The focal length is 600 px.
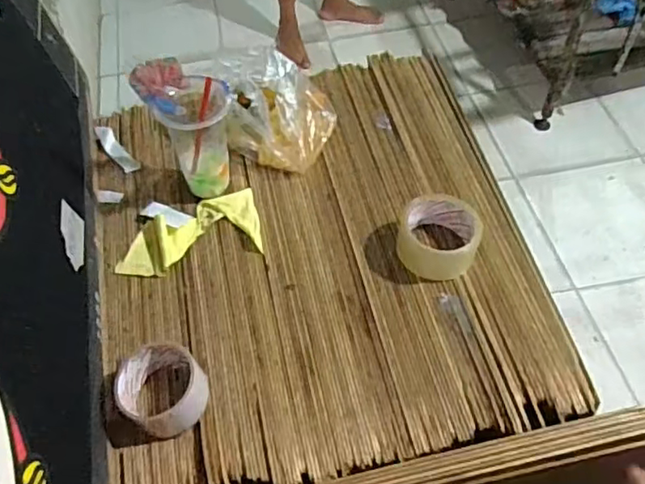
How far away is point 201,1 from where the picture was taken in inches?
96.88

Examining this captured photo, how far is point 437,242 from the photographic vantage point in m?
0.76

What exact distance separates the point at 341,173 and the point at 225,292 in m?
0.24

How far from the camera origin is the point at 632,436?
603mm

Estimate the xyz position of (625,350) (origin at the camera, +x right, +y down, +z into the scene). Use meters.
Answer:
(0.733, 0.263, 1.509)

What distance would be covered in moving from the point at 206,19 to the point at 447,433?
2151 millimetres

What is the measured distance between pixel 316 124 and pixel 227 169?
15.0 cm

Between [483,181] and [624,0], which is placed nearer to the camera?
[483,181]

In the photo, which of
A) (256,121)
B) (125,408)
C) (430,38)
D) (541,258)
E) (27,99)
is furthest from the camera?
(430,38)

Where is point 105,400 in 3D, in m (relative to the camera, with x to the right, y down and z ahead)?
(-0.226, 0.165, 0.611)

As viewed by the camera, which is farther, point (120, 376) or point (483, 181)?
point (483, 181)

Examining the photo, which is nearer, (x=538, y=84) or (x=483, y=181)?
(x=483, y=181)

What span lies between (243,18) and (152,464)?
85.94 inches

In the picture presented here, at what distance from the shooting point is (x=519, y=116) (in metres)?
2.03

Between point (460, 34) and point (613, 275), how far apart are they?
116.9cm

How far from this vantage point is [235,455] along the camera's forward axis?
0.60 m

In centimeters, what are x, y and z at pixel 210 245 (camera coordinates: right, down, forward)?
(-14.2, 0.5, 74.8)

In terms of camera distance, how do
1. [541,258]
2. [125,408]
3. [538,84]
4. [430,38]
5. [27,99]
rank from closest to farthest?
[125,408], [27,99], [541,258], [538,84], [430,38]

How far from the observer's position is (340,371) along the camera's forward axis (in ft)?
2.13

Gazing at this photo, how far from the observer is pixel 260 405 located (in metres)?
0.63

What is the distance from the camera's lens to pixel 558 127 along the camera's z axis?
2027mm

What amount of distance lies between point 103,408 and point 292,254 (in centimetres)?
27.9

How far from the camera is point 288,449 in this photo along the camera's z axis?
602mm
